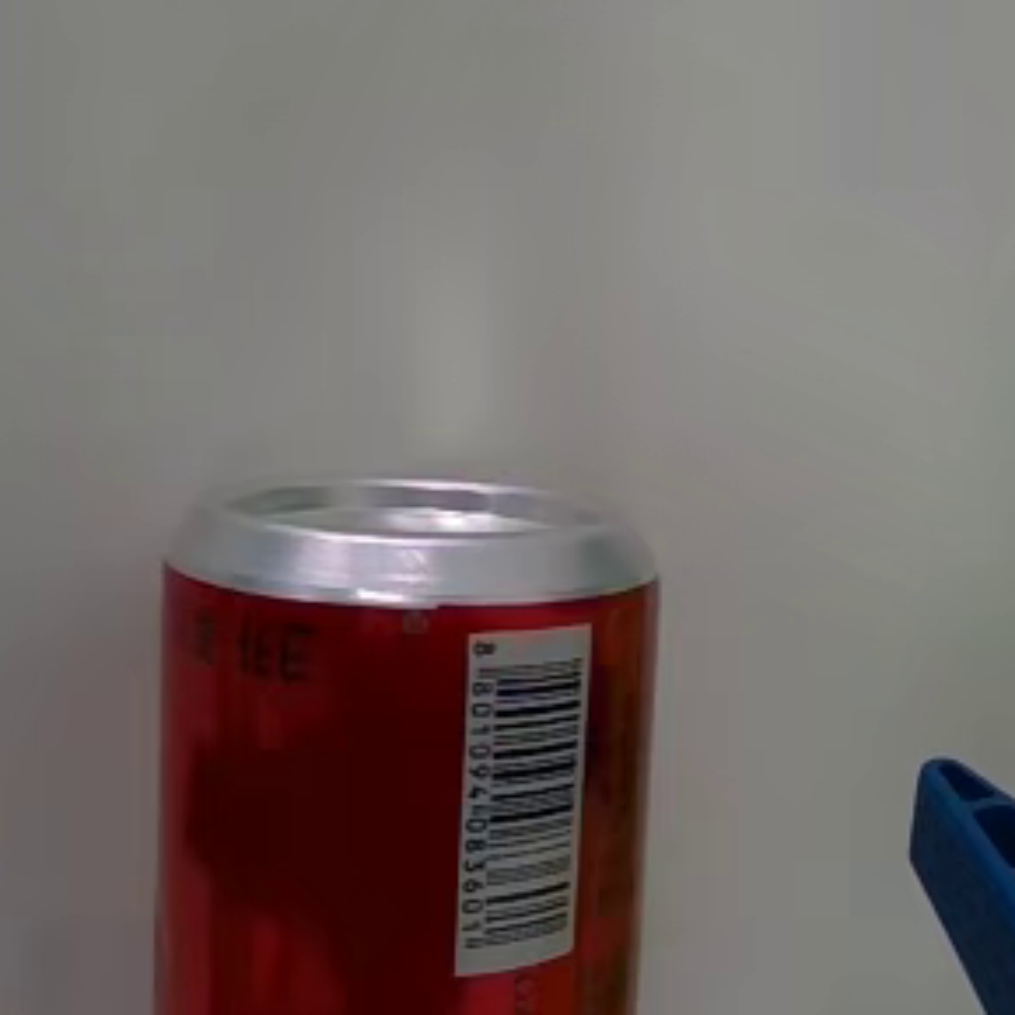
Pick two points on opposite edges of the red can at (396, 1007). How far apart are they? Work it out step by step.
Real size: about 4.9 cm
Opposite edges: (157, 1002), (636, 1013)
Size in the image = sqrt((636 - 157)^2 + (1013 - 1002)^2) = 479 px
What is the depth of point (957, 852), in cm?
14.1
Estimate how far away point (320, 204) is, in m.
0.17
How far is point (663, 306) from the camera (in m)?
0.18
